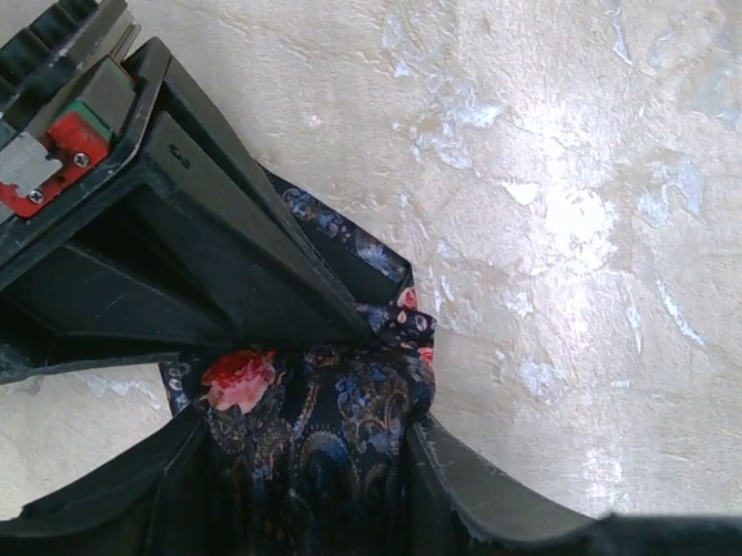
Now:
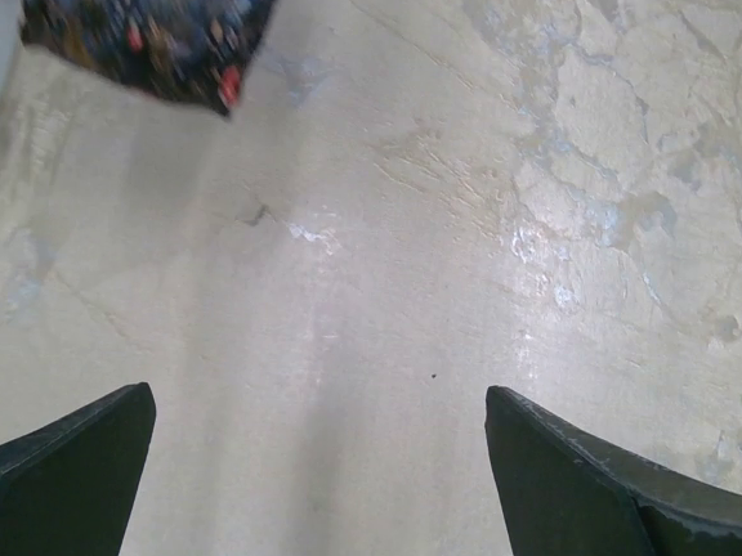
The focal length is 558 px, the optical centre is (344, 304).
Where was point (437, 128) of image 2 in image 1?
[269, 146]
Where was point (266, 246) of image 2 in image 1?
[61, 420]
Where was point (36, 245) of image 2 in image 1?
out of view
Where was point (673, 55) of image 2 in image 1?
out of view
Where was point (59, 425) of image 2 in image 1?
on the gripper
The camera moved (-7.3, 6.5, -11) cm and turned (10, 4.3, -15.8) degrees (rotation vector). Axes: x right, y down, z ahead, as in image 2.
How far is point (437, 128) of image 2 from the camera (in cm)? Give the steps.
In image 1: (269, 146)
Lens distortion: small
With the camera's turn undone = (269, 146) rotated by (-10, -4.3, 15.8) degrees = (262, 226)
Parallax in x = 262 - 437 = -175 px
Pixels from centre = 262 - 344 = -82 px
Depth = (focal length * move right - pixels from centre * move ahead) / parallax = (558 * (-7.3) - (-82) * (-11)) / (-175) = (-4073.4 - 902) / (-175) = -4975.4 / (-175) = 28.4 cm
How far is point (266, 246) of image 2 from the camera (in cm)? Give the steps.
In image 1: (61, 420)
Lens distortion: small
With the camera's turn undone = (61, 420) rotated by (-10, -4.3, 15.8) degrees = (-44, 436)
Parallax in x = -44 - 266 = -310 px
Pixels from centre = -44 - 344 = -388 px
Depth = (focal length * move right - pixels from centre * move ahead) / parallax = (558 * (-7.3) - (-388) * (-11)) / (-310) = (-4073.4 - 4268) / (-310) = -8341.4 / (-310) = 26.9 cm
